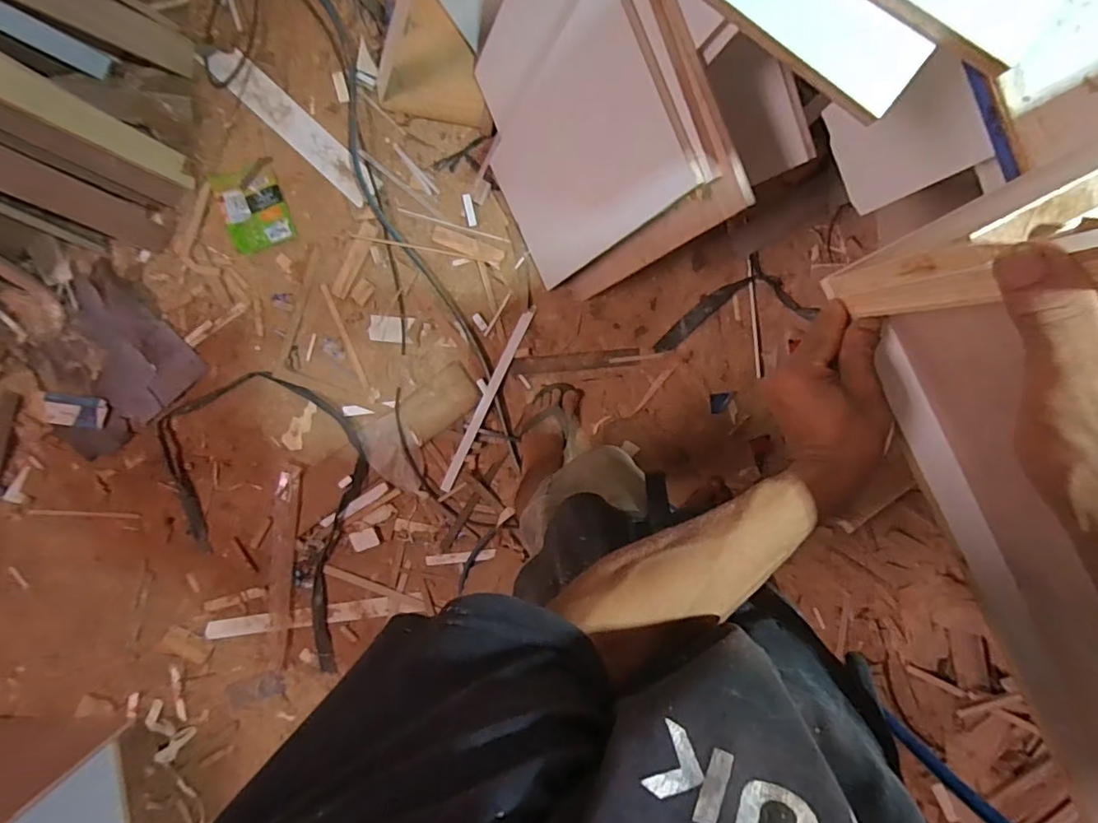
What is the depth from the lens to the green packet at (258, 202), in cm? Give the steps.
Edge pixels: (236, 173), (265, 251)
Physical size across the line of sight ≈ 18.7 cm
Apparent size = √((265 − 236)² + (251 − 173)²) = 83 px
Focal length ≈ 540 px
Depth = focal length × physical size / apparent size = 540 × 18.7 / 83 = 121.7 cm
